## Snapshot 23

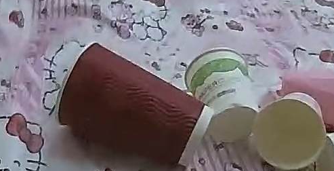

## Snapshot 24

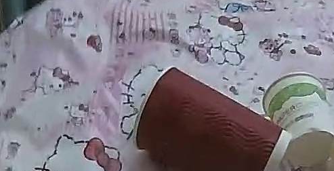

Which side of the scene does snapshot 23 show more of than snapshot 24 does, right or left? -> right
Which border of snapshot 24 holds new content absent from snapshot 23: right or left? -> left
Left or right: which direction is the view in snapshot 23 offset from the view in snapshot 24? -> right
